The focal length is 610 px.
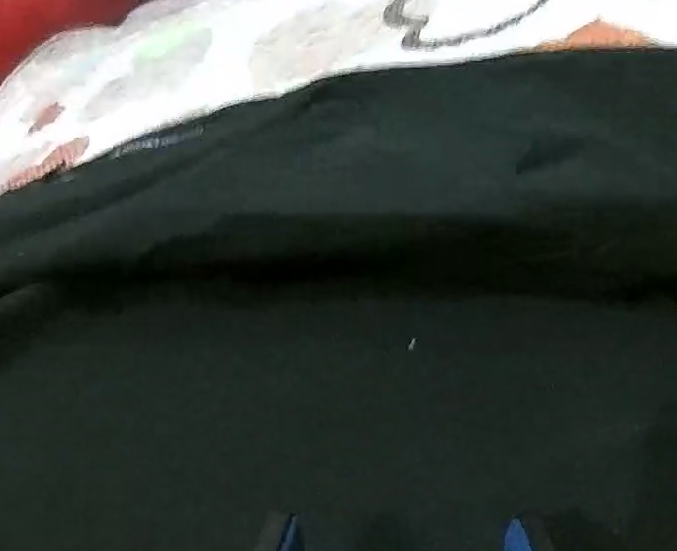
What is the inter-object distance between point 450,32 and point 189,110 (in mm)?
171

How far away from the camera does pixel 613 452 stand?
0.129 meters

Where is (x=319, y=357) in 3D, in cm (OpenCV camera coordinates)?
(-0.5, 2.4, 17.6)

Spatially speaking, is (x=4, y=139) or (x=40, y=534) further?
(x=4, y=139)

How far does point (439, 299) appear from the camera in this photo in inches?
6.96

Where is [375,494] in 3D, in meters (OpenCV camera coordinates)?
(0.009, 0.053, 0.141)

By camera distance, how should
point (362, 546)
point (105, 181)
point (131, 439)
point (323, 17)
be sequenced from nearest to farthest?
1. point (362, 546)
2. point (131, 439)
3. point (105, 181)
4. point (323, 17)

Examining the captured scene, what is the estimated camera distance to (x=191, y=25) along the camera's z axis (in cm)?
51.2

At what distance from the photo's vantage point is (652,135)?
0.192m

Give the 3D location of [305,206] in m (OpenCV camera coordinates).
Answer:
(-0.011, -0.022, 0.196)

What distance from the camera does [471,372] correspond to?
0.514ft

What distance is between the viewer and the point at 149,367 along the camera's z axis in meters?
0.193

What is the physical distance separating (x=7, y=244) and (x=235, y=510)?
0.214 meters

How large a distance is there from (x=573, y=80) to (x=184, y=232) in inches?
6.53

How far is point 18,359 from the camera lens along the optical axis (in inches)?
8.66

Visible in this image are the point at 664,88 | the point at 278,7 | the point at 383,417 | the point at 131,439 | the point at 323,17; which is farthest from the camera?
the point at 278,7

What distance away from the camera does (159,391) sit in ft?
0.607

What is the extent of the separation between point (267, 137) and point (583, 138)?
133 millimetres

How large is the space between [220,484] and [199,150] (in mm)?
178

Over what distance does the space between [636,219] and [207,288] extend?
0.141 m

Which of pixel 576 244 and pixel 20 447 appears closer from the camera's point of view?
pixel 576 244

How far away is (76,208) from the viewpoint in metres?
0.290
